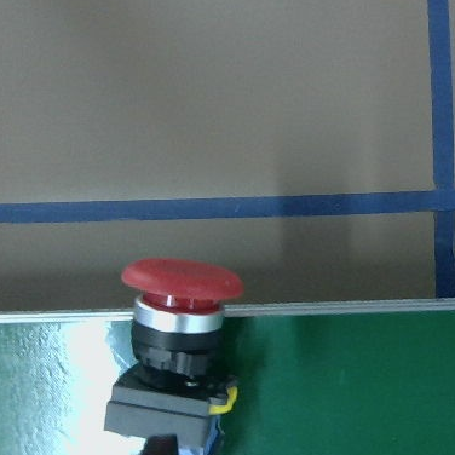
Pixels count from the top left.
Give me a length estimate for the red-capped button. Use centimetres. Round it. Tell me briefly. I'd put the red-capped button at 4 centimetres.
